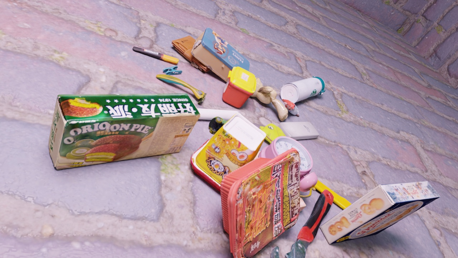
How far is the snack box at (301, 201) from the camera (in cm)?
72.8
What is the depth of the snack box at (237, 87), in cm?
88.9
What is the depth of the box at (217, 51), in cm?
93.9
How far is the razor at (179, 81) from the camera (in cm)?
82.3
